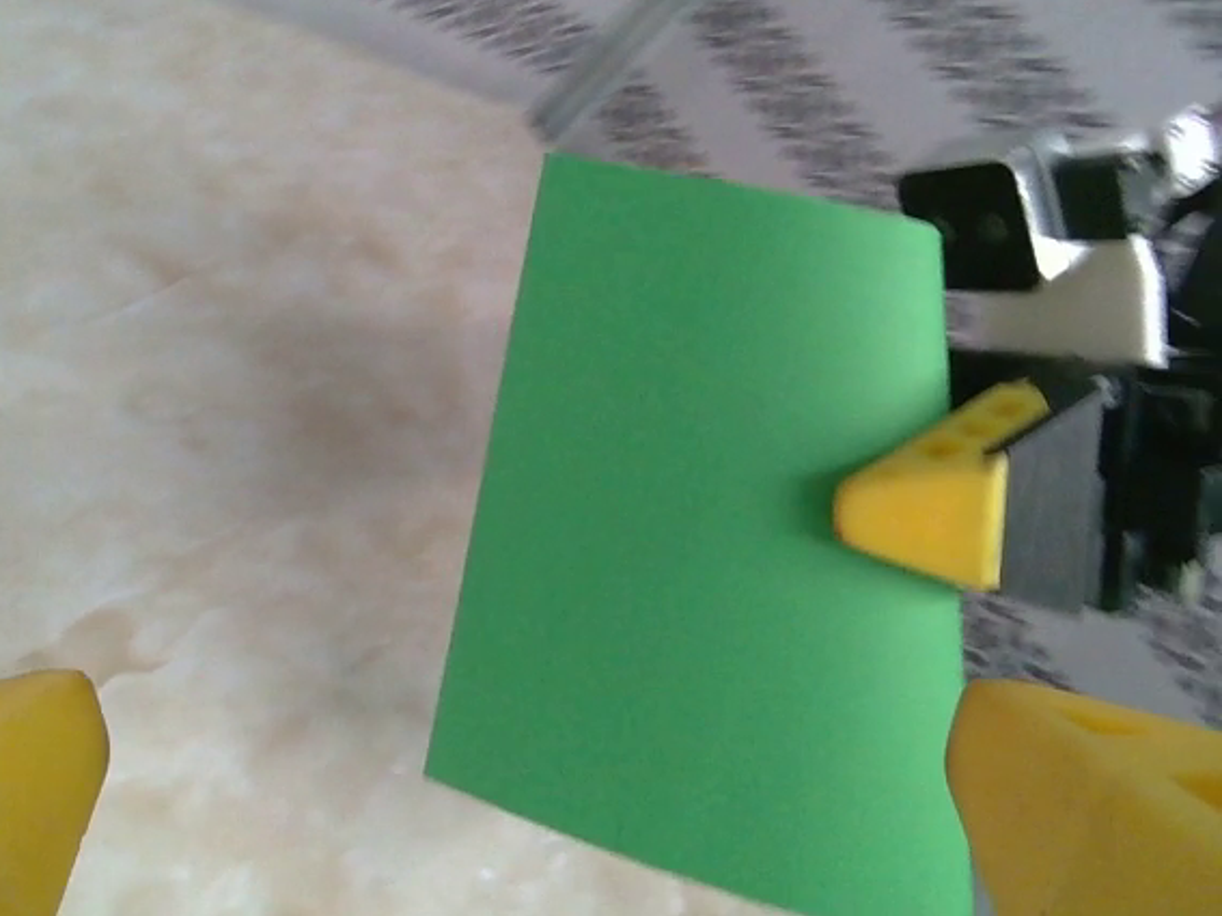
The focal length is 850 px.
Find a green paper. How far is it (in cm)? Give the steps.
Location: (688, 684)
Endpoints: (691, 878), (823, 203)
Apparent size = √((823 − 691)² + (878 − 203)²) = 688 px
Actual size ≈ 17.1 cm
Distance from the camera = focal length × actual size ÷ apparent size = 850 × 17.1 ÷ 688 = 21.1 cm
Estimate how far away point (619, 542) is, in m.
0.217
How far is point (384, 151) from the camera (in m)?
0.629
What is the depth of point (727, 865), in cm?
20.3
